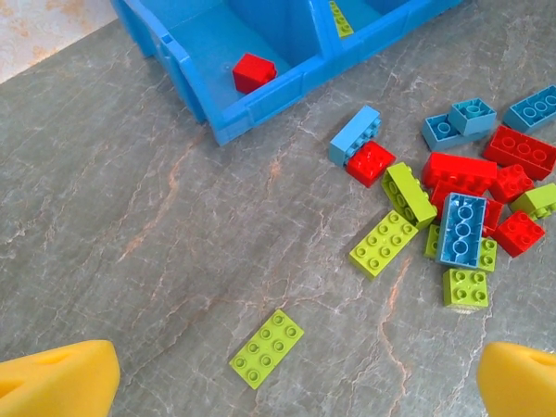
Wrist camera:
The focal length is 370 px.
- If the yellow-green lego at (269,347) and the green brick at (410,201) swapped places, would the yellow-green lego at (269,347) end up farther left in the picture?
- no
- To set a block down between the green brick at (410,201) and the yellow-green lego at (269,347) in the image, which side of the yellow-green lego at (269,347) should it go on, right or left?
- right
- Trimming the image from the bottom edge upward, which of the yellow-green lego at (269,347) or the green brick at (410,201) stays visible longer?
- the green brick
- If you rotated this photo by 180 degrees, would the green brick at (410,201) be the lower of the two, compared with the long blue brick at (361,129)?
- no
